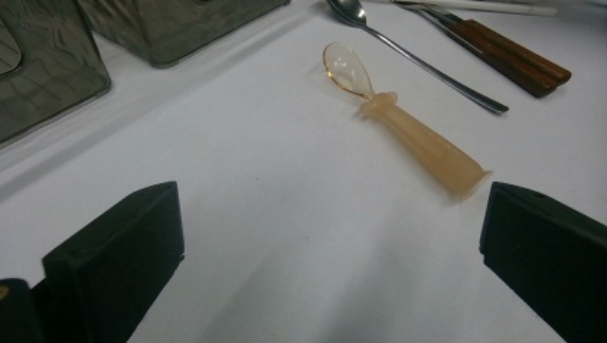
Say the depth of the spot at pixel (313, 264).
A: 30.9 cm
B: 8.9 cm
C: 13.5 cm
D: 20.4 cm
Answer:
C
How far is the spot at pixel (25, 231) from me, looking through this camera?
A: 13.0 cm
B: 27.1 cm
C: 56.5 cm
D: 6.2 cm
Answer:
A
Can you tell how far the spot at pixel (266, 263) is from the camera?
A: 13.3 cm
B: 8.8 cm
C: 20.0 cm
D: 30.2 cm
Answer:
A
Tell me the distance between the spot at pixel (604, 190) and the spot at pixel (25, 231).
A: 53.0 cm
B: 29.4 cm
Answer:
B
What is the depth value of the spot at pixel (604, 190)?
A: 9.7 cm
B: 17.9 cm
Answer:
B
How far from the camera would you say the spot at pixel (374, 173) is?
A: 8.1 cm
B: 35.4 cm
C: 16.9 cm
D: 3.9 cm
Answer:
C
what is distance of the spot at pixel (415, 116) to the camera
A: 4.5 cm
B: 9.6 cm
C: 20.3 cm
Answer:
C
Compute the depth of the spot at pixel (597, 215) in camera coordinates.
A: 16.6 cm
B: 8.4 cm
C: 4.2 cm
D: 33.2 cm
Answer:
A
